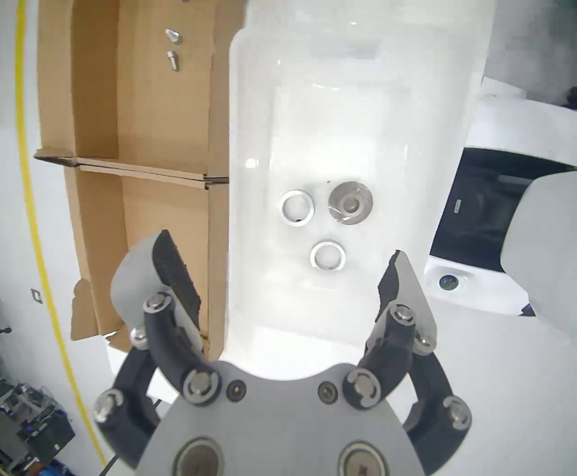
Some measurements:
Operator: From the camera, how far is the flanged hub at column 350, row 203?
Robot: around 0.265 m
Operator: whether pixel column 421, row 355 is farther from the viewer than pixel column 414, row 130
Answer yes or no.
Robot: no
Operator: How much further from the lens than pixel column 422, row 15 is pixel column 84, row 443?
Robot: around 2.168 m
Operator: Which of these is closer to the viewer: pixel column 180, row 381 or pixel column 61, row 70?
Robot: pixel column 180, row 381
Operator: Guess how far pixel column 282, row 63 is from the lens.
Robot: around 0.258 m
